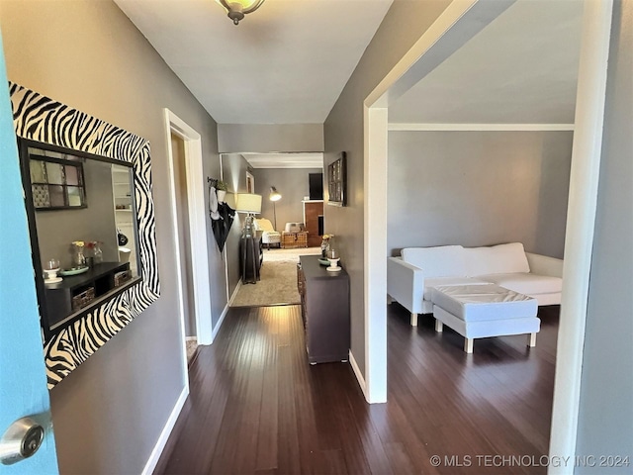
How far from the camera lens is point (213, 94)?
9.36ft

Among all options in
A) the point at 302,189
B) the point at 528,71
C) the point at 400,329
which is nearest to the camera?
the point at 528,71

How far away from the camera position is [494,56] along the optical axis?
2.22m

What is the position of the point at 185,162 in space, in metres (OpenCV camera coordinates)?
(-1.29, -0.74, 3.16)

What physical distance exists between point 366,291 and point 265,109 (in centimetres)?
223

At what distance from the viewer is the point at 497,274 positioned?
4184 mm

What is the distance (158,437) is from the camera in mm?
1870

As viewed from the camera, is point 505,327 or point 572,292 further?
point 505,327

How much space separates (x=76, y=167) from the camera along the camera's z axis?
1.14 meters

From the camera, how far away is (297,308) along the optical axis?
14.2 feet

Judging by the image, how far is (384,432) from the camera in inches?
79.3

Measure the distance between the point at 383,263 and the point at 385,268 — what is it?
0.04m

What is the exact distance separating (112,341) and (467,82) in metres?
3.10

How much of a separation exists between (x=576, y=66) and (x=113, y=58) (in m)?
3.10

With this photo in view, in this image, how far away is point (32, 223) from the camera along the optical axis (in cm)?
90

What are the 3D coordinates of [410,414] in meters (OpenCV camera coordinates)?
(0.64, 1.20, 2.18)

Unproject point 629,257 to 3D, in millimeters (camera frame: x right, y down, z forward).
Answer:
(578, 37, 592)

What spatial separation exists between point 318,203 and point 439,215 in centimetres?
525

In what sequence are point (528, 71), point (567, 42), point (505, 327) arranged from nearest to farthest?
point (567, 42) → point (528, 71) → point (505, 327)

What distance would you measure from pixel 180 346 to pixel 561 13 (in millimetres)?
3131

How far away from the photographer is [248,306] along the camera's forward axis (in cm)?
447

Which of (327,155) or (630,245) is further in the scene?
(327,155)
